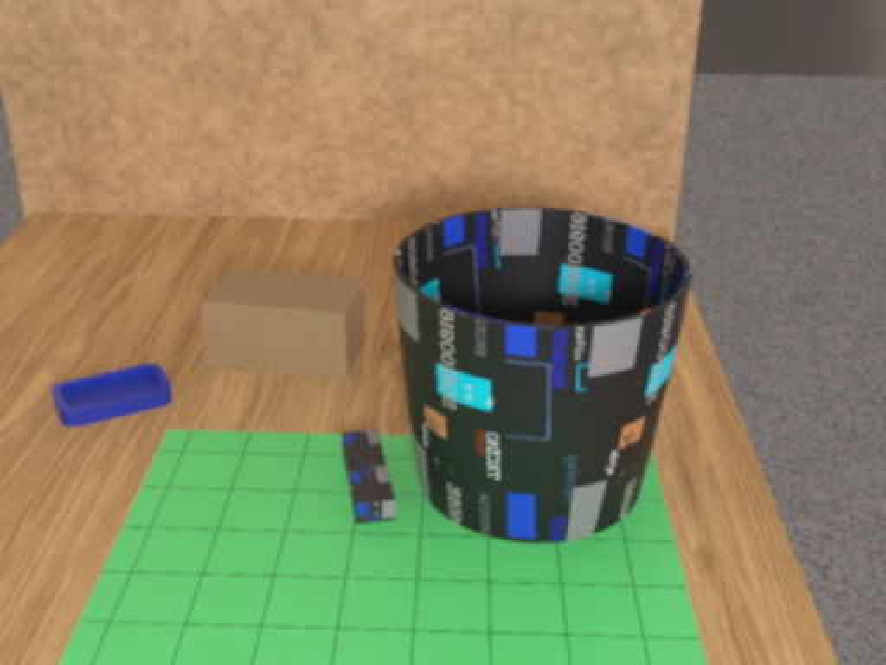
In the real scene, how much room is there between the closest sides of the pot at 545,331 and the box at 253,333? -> roughly 11 centimeters
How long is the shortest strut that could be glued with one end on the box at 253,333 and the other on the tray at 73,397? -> roughly 4 centimeters
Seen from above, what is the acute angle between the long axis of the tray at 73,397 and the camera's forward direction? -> roughly 62°
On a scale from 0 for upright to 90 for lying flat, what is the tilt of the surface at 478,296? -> roughly 5°
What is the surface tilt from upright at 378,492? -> roughly 89°
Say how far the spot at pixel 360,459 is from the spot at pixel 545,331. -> roughly 22 centimeters
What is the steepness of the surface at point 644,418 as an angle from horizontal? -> roughly 84°
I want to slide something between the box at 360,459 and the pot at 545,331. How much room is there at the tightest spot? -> roughly 2 centimeters
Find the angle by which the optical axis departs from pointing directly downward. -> roughly 62°
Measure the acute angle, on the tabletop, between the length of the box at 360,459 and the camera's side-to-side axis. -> roughly 79°
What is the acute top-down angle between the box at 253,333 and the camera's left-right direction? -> roughly 9°
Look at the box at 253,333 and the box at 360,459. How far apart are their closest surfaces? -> roughly 11 centimeters
